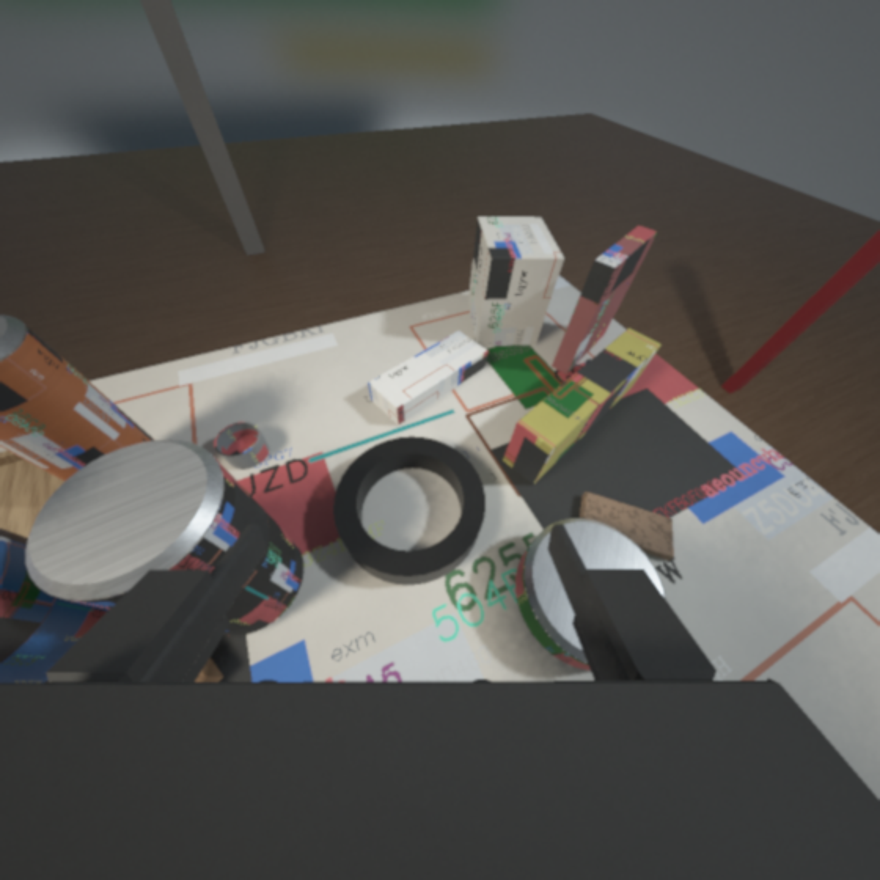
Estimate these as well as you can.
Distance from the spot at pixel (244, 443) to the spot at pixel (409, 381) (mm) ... 151
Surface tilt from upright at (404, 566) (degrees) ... 90
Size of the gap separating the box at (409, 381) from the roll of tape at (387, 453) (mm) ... 30
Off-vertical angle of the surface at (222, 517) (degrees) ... 1
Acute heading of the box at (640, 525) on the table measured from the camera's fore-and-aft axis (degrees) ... 73
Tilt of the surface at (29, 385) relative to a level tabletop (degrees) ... 90
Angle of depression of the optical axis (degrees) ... 55
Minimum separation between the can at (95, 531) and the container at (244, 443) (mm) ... 59
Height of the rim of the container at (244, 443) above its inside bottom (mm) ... 16
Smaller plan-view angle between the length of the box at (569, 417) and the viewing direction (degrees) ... 43
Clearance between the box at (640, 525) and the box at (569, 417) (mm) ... 33
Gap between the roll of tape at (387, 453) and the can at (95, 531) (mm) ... 28
